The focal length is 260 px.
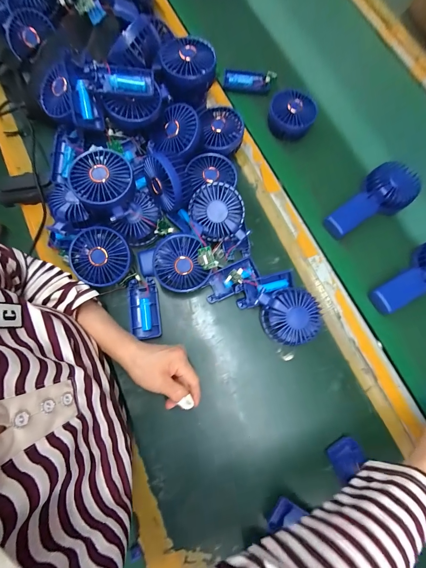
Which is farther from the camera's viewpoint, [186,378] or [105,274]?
[105,274]

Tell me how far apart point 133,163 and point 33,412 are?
375 mm

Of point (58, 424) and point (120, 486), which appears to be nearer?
point (58, 424)

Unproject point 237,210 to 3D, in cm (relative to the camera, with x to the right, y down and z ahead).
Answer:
(3.7, -10.8, 37.9)

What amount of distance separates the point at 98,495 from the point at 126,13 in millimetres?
709

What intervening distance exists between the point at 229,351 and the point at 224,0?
0.87 metres

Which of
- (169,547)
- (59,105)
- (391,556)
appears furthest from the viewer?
(59,105)

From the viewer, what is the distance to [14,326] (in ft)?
0.79

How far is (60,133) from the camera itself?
1.409 ft

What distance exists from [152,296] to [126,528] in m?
0.27

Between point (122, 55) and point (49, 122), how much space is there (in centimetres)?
18.5

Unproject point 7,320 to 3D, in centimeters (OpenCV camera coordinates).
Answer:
(-18.8, 3.3, 23.5)

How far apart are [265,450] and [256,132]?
630 millimetres

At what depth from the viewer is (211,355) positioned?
39.6 cm

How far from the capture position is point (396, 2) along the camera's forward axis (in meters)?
0.93

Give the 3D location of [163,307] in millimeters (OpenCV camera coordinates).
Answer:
(-79, 37, 408)

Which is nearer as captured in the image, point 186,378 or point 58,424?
point 58,424

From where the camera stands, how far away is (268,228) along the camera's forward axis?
0.46 meters

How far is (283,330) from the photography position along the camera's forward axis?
0.37 metres

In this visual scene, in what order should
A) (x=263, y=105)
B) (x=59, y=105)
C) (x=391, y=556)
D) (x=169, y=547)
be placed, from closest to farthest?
1. (x=391, y=556)
2. (x=169, y=547)
3. (x=59, y=105)
4. (x=263, y=105)

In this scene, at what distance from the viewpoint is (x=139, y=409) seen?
0.37 meters

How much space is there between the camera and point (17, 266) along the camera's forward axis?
325 millimetres

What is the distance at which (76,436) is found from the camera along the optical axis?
0.766 feet
